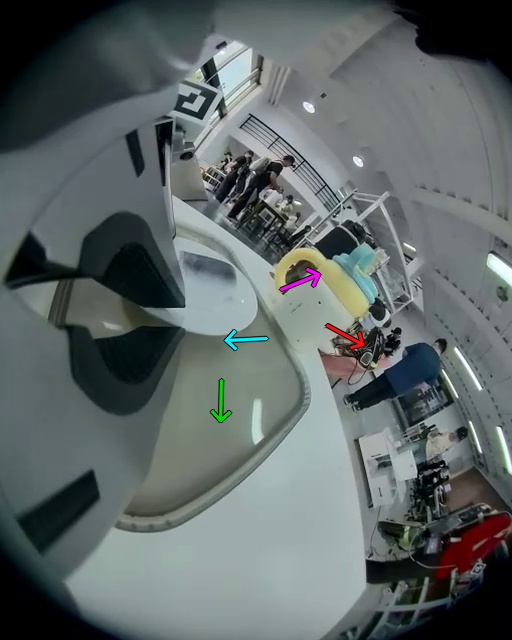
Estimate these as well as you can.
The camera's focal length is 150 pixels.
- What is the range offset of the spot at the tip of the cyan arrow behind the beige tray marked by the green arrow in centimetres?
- 5.9 centimeters
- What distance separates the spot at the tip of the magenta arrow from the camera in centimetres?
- 22.5 centimeters
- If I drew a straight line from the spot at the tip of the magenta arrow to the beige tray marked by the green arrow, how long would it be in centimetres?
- 23.0 centimeters
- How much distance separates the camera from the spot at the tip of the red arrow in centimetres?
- 131.5 centimeters
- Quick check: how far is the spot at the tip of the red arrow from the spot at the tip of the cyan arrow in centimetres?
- 160.4 centimeters
